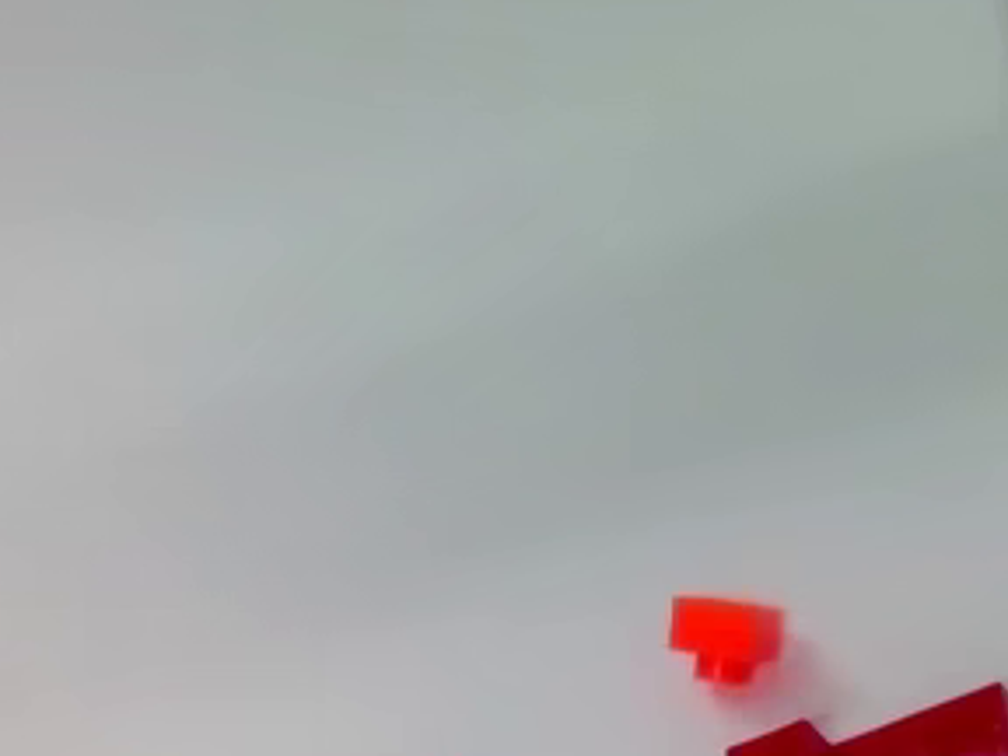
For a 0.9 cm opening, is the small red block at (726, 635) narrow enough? no
